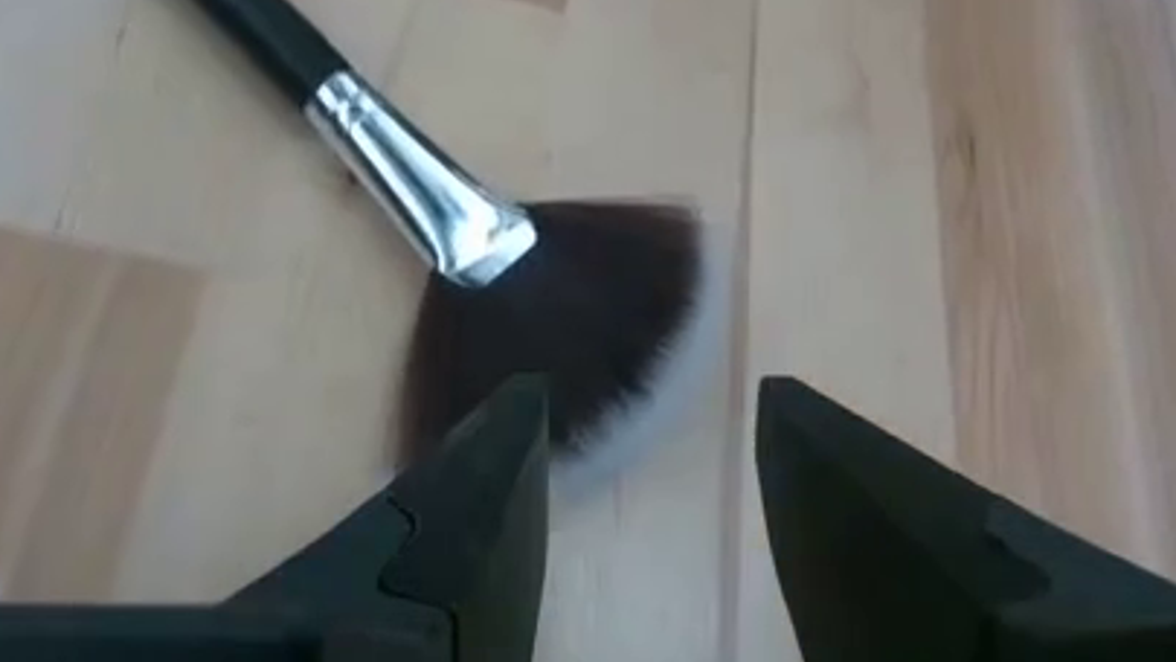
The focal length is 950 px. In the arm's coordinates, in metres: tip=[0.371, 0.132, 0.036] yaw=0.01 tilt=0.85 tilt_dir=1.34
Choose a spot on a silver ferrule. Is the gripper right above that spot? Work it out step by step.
Silver ferrule: at (460, 225)
Spot straight below the gripper: (546, 495)
Error right in the image: about -0.018 m
Error up in the image: about 0.042 m
Image right, in the arm's axes = (cos(yaw), sin(yaw)) = (cos(0.01), sin(0.01)) = (1.000, 0.010)
Image up, in the arm's axes = (-sin(yaw), cos(yaw)) = (-0.010, 1.000)
Move = error right * image right + error up * image up = -0.018 * (1.000, 0.010) + 0.042 * (-0.010, 1.000) = (-0.018, 0.042) m
Target = tip + move = (0.371, 0.132) + (-0.018, 0.042) = (0.353, 0.174) m
Length of the move = sqrt((-0.018)^2 + 0.042^2) = 0.046 m
Lined up (within 0.02 m)? 0.046 >= 0.02, so no
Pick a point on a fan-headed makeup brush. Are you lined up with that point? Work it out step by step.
Fan-headed makeup brush: at (576, 283)
Spot straight below the gripper: (546, 495)
Error right in the image: about 0.003 m
Error up in the image: about 0.036 m
Image right, in the arm's axes = (cos(yaw), sin(yaw)) = (cos(0.01), sin(0.01)) = (1.000, 0.010)
Image up, in the arm's axes = (-sin(yaw), cos(yaw)) = (-0.010, 1.000)
Move = error right * image right + error up * image up = 0.003 * (1.000, 0.010) + 0.036 * (-0.010, 1.000) = (0.003, 0.036) m
Target = tip + move = (0.371, 0.132) + (0.003, 0.036) = (0.374, 0.168) m
Length of the move = sqrt(0.003^2 + 0.036^2) = 0.036 m
Lined up (within 0.02 m)? 0.036 >= 0.02, so no
